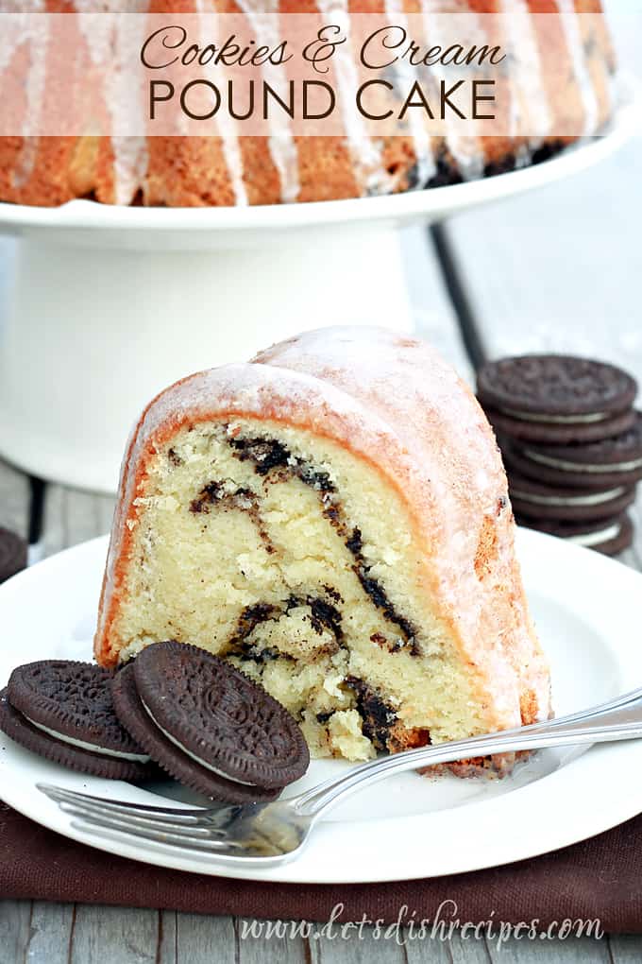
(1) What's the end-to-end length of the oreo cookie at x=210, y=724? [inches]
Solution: 1.8 in
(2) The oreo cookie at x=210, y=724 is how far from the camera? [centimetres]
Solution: 44.1 cm
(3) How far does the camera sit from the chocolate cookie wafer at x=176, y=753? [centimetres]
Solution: 43.5 cm
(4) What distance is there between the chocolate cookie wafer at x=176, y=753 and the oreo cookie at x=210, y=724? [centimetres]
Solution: 1.1 cm
